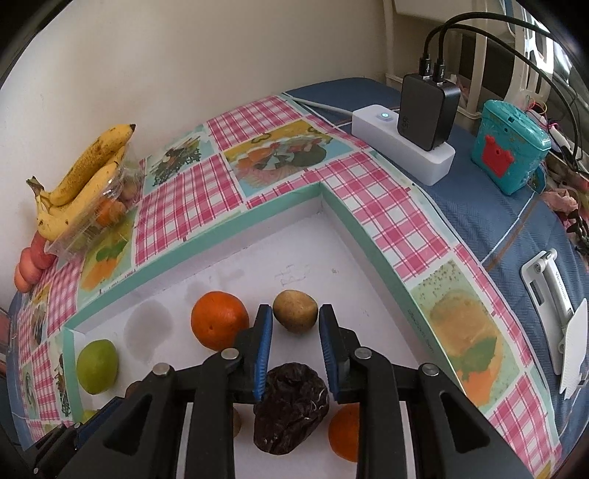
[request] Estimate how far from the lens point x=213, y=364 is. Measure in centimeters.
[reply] 7.0
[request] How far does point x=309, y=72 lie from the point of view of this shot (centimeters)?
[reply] 30.7
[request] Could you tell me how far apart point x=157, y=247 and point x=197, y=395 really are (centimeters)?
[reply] 16.2
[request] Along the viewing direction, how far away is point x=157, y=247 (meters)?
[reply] 0.178
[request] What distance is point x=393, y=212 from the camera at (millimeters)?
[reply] 159
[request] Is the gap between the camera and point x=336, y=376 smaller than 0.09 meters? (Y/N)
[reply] Y
